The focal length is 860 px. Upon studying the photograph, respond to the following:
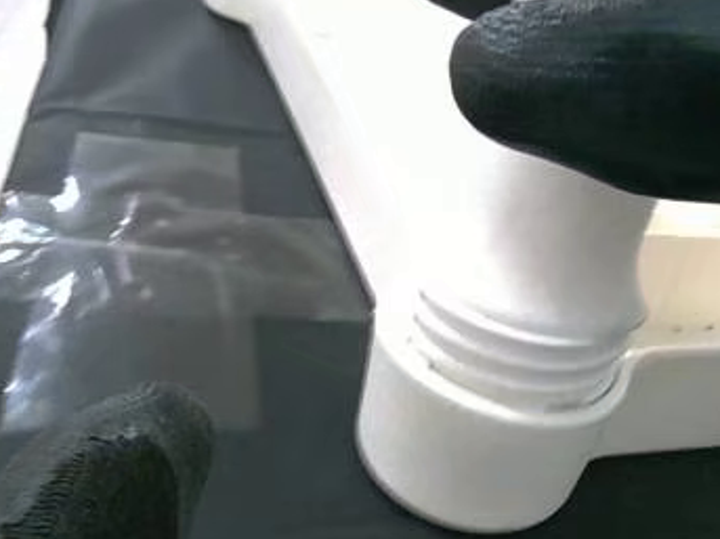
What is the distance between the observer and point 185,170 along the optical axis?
288 millimetres

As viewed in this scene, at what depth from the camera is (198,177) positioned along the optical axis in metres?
0.286

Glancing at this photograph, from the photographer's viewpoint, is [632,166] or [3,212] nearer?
[632,166]

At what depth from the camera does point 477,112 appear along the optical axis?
0.329 ft

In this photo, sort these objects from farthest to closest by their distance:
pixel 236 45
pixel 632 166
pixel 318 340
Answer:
pixel 236 45 > pixel 318 340 > pixel 632 166

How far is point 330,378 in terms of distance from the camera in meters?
0.209

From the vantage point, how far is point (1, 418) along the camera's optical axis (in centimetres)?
17.9

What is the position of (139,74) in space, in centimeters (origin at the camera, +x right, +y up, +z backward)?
(-8.7, 7.7, -34.8)

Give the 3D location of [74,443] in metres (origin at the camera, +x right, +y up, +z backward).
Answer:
(-0.026, -0.016, -0.079)

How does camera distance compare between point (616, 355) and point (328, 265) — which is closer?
point (616, 355)

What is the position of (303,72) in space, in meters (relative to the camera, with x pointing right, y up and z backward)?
(-0.020, 0.071, -0.314)

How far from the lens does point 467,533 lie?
0.569 ft

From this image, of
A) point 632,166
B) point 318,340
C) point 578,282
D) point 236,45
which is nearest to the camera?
point 632,166

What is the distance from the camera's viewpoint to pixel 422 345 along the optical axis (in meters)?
0.157

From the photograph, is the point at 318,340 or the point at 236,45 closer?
the point at 318,340

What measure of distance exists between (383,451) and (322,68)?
0.159 meters

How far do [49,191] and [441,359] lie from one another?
0.516 ft

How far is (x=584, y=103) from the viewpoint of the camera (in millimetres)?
94

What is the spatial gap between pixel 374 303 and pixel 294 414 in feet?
0.180

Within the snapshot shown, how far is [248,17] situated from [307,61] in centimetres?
11.2

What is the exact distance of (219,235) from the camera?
0.257m

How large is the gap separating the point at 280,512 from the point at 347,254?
106mm

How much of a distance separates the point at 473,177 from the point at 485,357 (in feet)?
0.105
